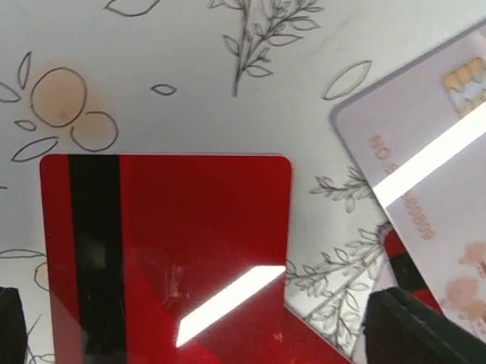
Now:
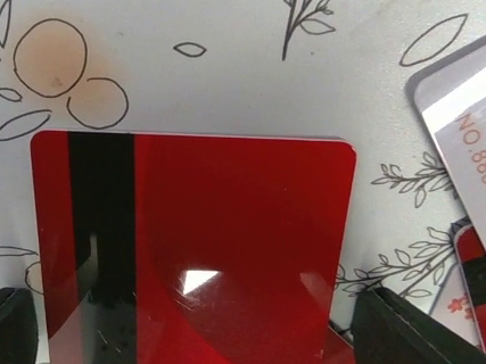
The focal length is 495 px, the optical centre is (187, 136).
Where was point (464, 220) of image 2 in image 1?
[387, 222]
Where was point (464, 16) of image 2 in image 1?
[369, 62]
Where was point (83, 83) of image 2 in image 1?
[83, 116]
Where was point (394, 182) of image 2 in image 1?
[328, 192]
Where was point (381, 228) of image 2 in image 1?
[321, 230]
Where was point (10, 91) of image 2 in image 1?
[27, 122]
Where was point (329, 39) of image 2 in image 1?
[268, 80]
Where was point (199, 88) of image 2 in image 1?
[172, 118]
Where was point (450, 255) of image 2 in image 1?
[380, 253]
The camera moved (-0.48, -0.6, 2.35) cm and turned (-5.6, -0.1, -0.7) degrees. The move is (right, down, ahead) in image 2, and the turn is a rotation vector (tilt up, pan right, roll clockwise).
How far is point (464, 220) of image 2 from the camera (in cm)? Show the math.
Match in image 1: (387, 222)
Lens distortion: small
Without the rotation = (387, 222) rotated by (5.6, 0.1, 0.7) degrees = (385, 175)
Shift in x = 385 - 464 = -79 px
Pixels from centre = 385 - 187 = 198 px
Depth = (focal length * move right - pixels from centre * move ahead) / shift = (495 * (-0.48) - 198 * 2.35) / (-79) = (-237.6 - 465.3) / (-79) = -702.9 / (-79) = 8.9 cm
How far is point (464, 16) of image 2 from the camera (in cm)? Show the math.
Match in image 1: (369, 62)
Lens distortion: small
Without the rotation = (369, 62) rotated by (5.6, 0.1, 0.7) degrees = (375, 14)
Shift in x = 375 - 464 = -89 px
Pixels from centre = 375 - 187 = 188 px
Depth = (focal length * move right - pixels from centre * move ahead) / shift = (495 * (-0.48) - 188 * 2.35) / (-89) = (-237.6 - 441.8) / (-89) = -679.4 / (-89) = 7.6 cm
